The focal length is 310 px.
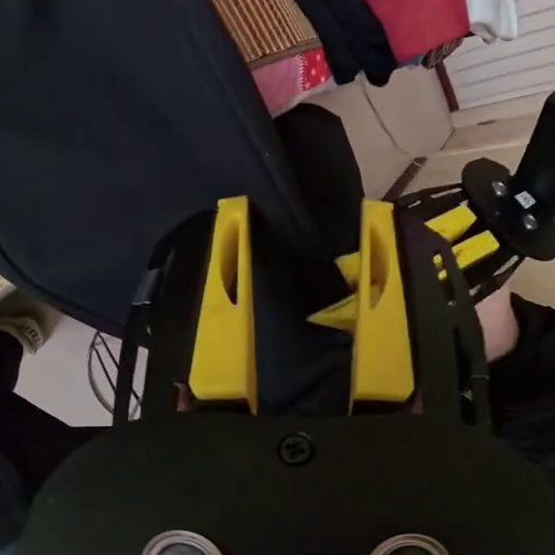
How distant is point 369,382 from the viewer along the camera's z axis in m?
0.069

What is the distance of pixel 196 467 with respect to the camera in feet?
0.173

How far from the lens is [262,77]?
0.999ft

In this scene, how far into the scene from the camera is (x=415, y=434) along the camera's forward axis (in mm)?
53
